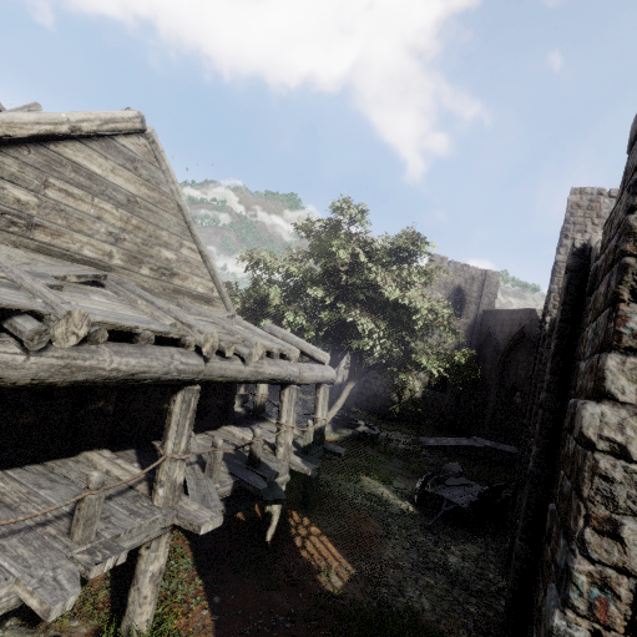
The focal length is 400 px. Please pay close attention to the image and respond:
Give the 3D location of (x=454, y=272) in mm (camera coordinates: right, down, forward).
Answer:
(11349, -3903, 32815)

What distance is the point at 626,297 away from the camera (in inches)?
104

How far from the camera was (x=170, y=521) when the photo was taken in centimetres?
596

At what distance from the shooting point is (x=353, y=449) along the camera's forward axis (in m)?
20.1

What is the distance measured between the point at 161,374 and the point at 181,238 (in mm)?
4169

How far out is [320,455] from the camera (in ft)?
39.7

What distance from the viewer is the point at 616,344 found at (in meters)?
2.63

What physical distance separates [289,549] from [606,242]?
30.7 feet

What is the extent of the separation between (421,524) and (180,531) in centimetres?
733

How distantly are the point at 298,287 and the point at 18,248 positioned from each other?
15088 mm

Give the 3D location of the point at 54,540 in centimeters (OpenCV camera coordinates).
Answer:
(-304, 254, 482)

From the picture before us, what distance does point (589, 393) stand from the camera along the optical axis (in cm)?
298

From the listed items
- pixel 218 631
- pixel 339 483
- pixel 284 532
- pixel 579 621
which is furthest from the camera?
pixel 339 483

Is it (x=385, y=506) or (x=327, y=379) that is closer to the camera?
(x=327, y=379)

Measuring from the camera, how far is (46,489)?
5.83 m

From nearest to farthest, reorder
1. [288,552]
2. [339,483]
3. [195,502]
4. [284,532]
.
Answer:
[195,502]
[288,552]
[284,532]
[339,483]

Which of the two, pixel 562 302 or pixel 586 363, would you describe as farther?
pixel 562 302

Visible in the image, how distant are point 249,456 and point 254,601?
2547mm

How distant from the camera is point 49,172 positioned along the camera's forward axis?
6.21 meters

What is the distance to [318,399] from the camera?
1238 centimetres

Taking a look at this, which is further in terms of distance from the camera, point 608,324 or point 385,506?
point 385,506

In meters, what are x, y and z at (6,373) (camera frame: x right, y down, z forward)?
(-2.98, 0.51, 3.93)

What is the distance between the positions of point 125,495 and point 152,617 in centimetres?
182
